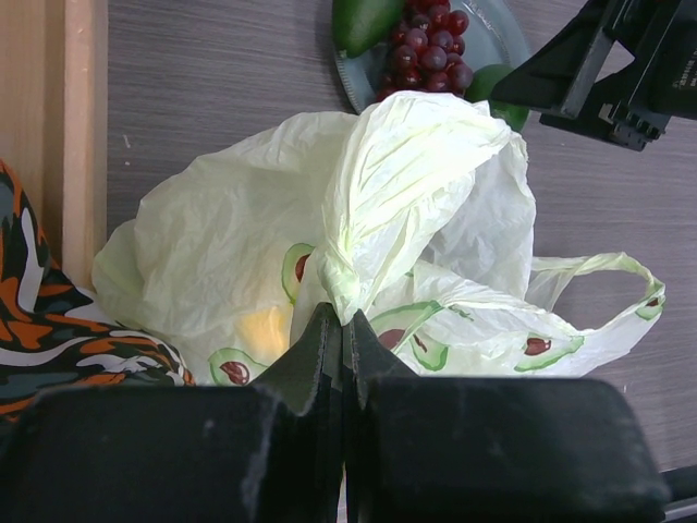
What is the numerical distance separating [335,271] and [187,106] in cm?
28.5

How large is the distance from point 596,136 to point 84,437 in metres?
0.37

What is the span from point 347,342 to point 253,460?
76 millimetres

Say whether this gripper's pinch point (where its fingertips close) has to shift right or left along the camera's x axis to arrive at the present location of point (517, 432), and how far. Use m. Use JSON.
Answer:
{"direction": "right", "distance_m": 0.016}

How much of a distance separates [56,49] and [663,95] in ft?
1.41

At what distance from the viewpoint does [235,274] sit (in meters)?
0.26

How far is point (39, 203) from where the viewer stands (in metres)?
0.31

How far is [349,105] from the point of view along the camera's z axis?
39.6cm

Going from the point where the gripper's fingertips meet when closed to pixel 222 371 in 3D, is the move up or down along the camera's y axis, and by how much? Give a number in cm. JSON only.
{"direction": "down", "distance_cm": 5.5}

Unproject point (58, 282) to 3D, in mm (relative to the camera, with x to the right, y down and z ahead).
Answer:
(-185, 12, 268)

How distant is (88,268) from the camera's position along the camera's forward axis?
0.897 feet

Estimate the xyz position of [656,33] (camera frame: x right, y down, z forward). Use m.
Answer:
(0.189, -0.142, 0.261)

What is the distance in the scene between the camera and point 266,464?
0.114 ft

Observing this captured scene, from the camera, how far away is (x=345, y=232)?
0.442 feet

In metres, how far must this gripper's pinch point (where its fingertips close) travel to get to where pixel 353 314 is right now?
0.02

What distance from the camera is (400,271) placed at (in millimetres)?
162

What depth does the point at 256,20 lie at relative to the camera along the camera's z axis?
375 mm

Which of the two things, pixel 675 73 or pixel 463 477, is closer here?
pixel 463 477

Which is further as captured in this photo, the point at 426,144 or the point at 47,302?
the point at 47,302

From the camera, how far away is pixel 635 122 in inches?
11.59

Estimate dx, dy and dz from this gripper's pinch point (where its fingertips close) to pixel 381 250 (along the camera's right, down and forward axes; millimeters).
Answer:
(15, -23, 3)

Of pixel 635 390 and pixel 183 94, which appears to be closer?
pixel 183 94

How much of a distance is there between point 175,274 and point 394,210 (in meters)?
0.17

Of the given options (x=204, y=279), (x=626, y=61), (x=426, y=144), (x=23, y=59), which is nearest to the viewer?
(x=426, y=144)

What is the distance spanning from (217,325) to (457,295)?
5.91 inches

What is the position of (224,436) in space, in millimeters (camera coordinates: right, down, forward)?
(-9, 13, 31)

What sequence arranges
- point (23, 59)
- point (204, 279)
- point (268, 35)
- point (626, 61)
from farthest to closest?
point (626, 61) → point (268, 35) → point (23, 59) → point (204, 279)
